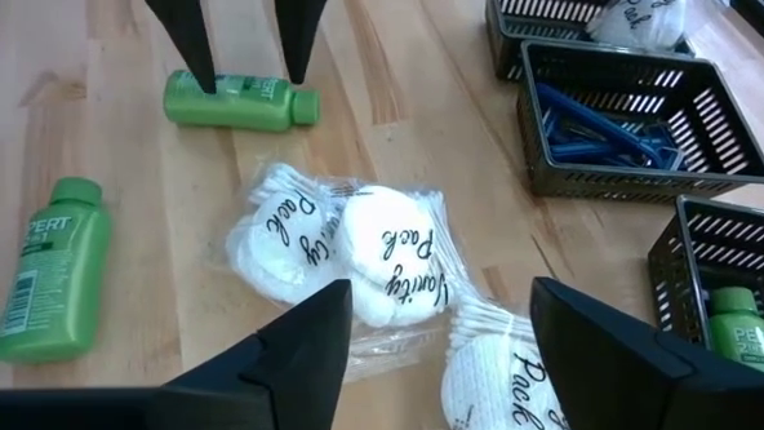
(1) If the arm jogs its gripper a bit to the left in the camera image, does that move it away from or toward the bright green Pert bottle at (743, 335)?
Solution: Away from
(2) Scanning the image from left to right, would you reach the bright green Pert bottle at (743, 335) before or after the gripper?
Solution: After
